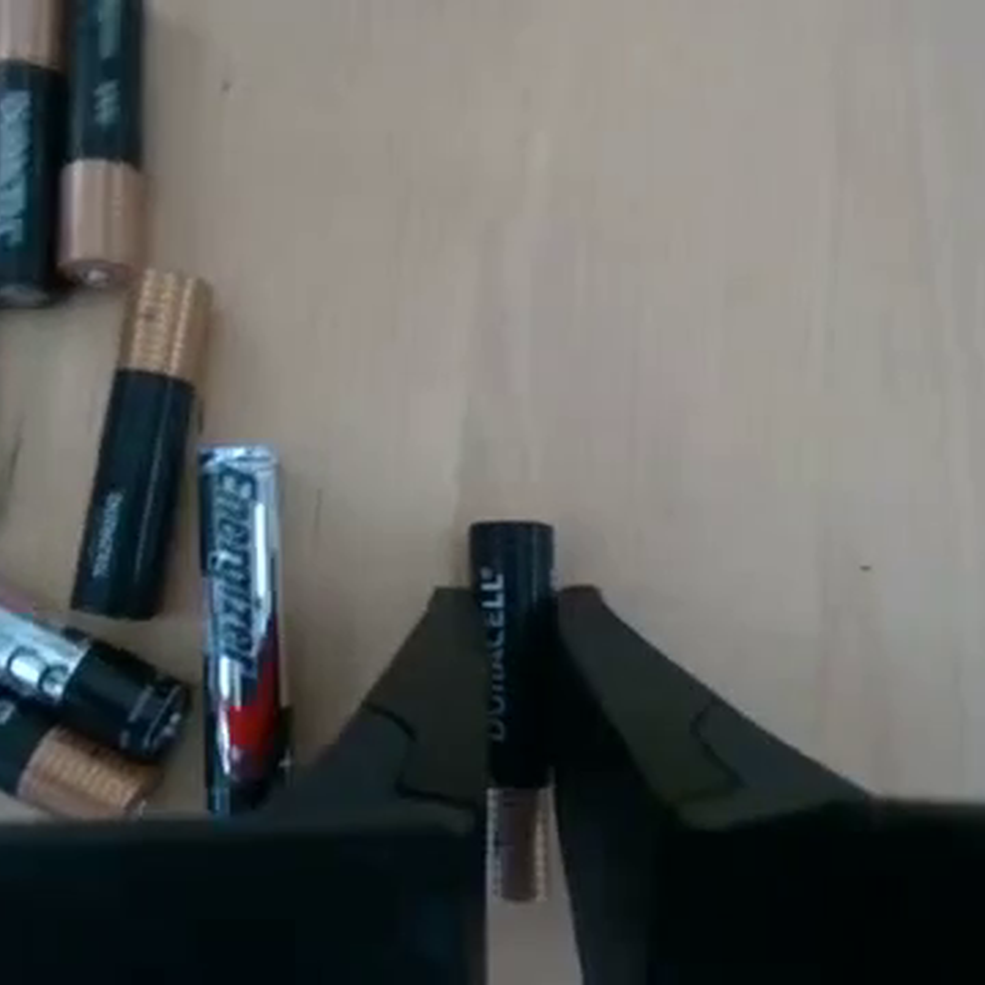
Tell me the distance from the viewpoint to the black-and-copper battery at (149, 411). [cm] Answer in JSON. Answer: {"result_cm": 9.7}
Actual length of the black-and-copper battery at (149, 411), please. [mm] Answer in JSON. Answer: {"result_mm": 38}
